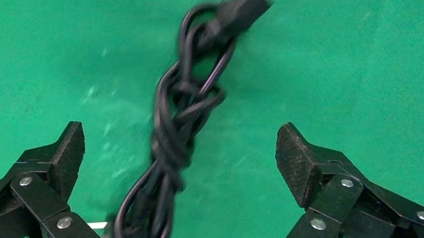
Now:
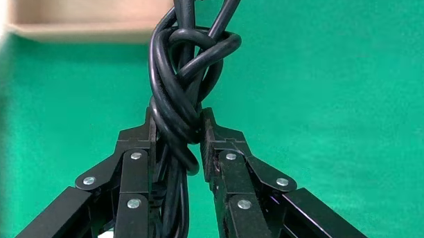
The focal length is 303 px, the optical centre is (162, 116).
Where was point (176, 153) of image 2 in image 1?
moved
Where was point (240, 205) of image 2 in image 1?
on the gripper
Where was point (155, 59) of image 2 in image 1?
moved
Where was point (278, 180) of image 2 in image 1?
on the gripper
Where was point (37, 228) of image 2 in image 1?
on the gripper
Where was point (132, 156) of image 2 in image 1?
on the gripper
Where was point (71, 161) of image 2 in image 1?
out of view
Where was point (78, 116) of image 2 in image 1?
out of view
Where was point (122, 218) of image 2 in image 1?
on the gripper
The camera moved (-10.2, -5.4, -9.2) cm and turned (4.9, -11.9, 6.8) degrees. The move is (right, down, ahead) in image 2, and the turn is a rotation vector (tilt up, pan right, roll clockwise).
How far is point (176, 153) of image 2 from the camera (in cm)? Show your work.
In image 1: it moved, so can't triangulate
Depth: about 14.9 cm
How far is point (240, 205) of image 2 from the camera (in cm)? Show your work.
In image 1: it moves with the camera, so can't triangulate
Depth: about 9.5 cm
